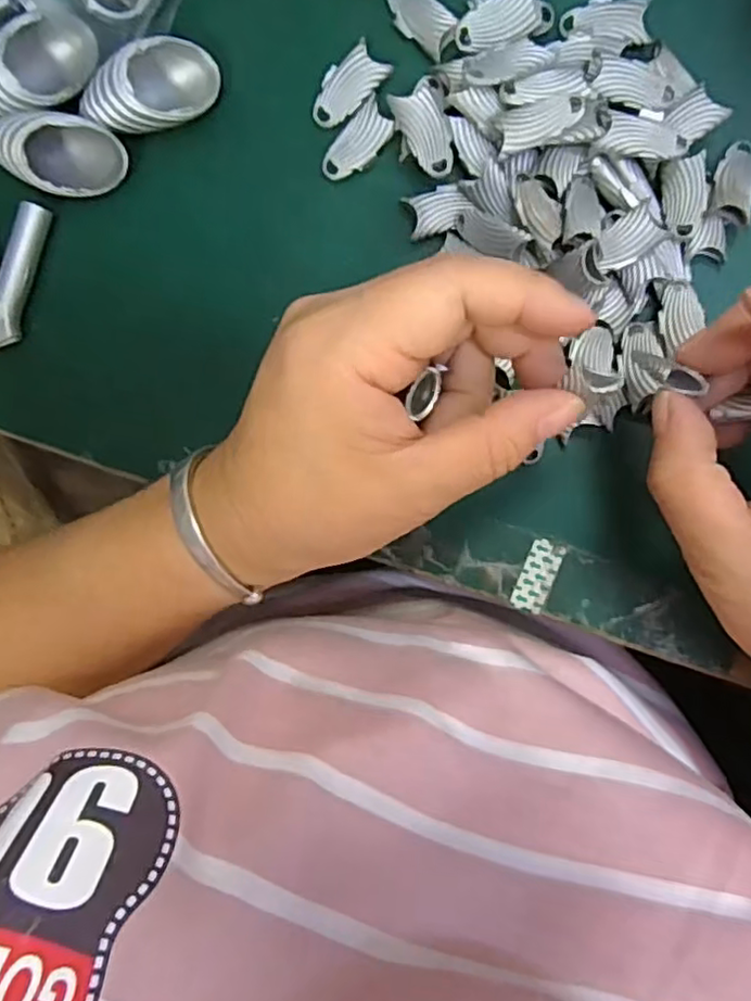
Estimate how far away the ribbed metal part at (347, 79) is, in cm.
24.2
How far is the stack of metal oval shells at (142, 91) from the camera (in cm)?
23.5
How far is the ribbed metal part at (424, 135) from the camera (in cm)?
23.7
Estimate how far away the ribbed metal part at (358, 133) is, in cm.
24.4
